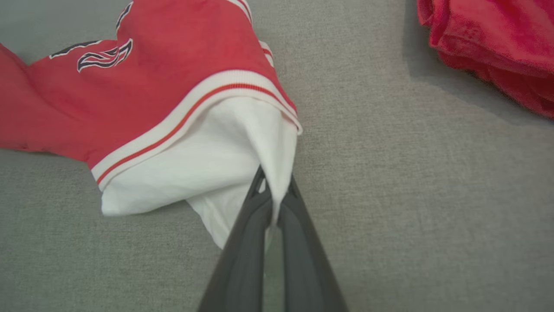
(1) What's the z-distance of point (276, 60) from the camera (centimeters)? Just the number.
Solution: 18.5
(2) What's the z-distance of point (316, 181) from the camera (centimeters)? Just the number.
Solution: 14.5
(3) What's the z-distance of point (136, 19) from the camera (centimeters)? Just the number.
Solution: 15.3
